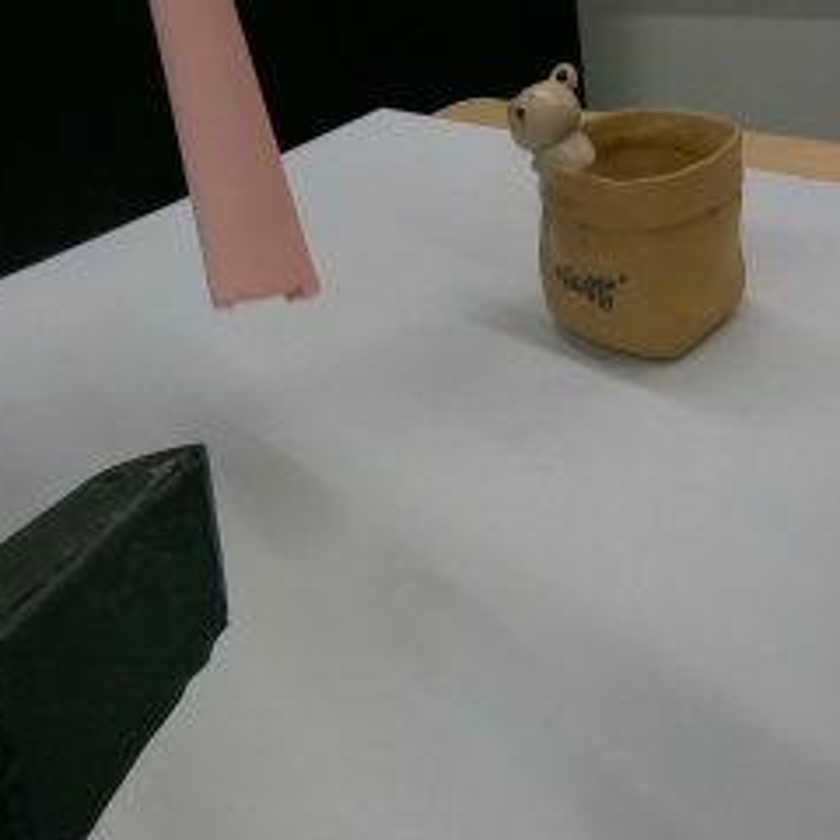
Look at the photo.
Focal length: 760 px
* **the tan pot located at (638, 232) breadth:** 7.6cm
* **viewer distance to the tan pot located at (638, 232):** 27.0cm
